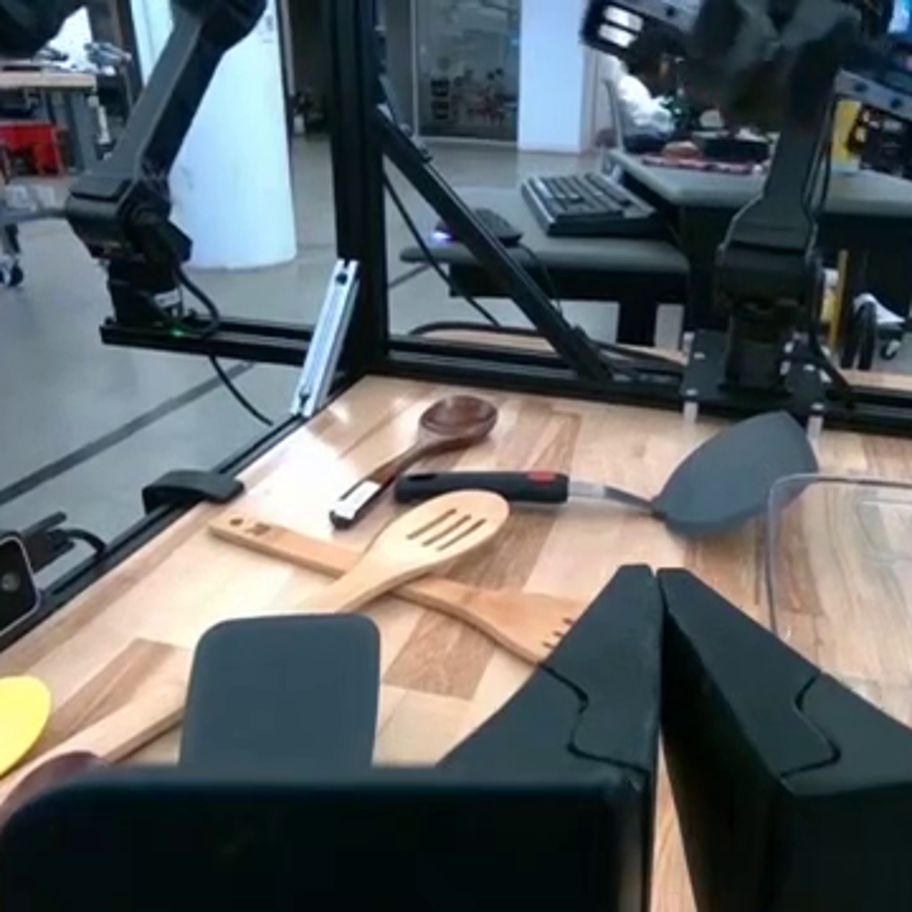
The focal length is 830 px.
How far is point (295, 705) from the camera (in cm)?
33.5
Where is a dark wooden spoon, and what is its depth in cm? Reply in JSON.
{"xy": [457, 421], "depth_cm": 65.0}
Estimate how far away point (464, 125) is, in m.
5.146
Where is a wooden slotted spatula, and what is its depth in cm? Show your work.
Position in the image: (457, 520)
Opposite edges: (320, 591), (504, 499)
Apparent span = √((504 - 320)² + (591 - 499)²) = 206 px
True span ≈ 12.5 cm
Distance = focal length · true span / apparent span = 830 · 12.5 / 206 = 50.4 cm
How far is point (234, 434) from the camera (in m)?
2.632
